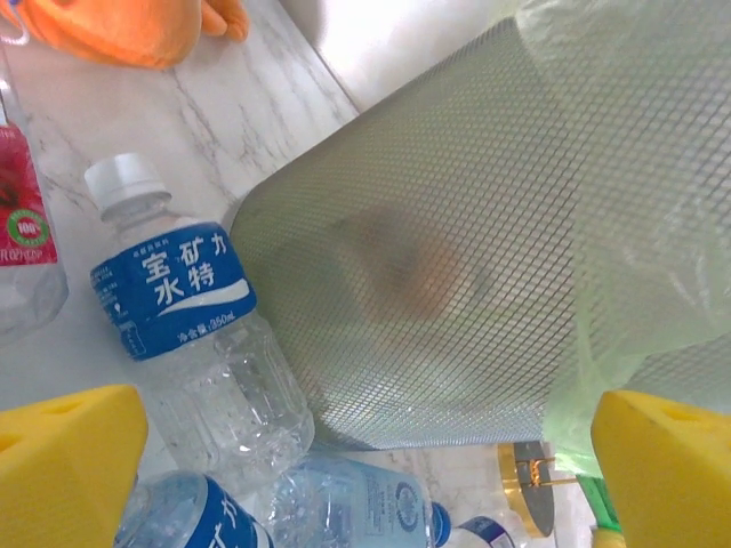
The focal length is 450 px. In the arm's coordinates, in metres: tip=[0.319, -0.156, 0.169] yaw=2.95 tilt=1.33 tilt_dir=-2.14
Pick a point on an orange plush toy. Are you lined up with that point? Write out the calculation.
Orange plush toy: at (141, 33)
Spot straight below the gripper: (23, 479)
Error right in the image ≈ -0.052 m (measured parallel to the ground, though from here the point appears right of the landing spot)
Error up in the image ≈ 0.179 m
Image right, in the arm's axes = (cos(yaw), sin(yaw)) = (cos(2.95), sin(2.95)) = (-0.982, 0.190)
Image up, in the arm's axes = (-sin(yaw), cos(yaw)) = (-0.190, -0.982)
Move = error right × image right + error up × image up = -0.052 × (-0.982, 0.190) + 0.179 × (-0.190, -0.982) = (0.017, -0.186) m
Target = tip + move = (0.319, -0.156) + (0.017, -0.186) = (0.336, -0.342) m
Distance to move = √(0.017² + (-0.186)²) = 0.187 m
Lined up (within 0.02 m)? 0.187 ≥ 0.02, so no
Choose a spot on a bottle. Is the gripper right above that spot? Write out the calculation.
Bottle: at (222, 394)
Spot straight below the gripper: (23, 479)
Error right in the image ≈ 0.043 m
Error up in the image ≈ 0.037 m
Image right, in the arm's axes = (cos(yaw), sin(yaw)) = (cos(2.95), sin(2.95)) = (-0.982, 0.190)
Image up, in the arm's axes = (-sin(yaw), cos(yaw)) = (-0.190, -0.982)
Move = error right × image right + error up × image up = 0.043 × (-0.982, 0.190) + 0.037 × (-0.190, -0.982) = (-0.049, -0.028) m
Target = tip + move = (0.319, -0.156) + (-0.049, -0.028) = (0.270, -0.184) m
Distance to move = √((-0.049)² + (-0.028)²) = 0.056 m
Lined up (within 0.02 m)? 0.056 ≥ 0.02, so no
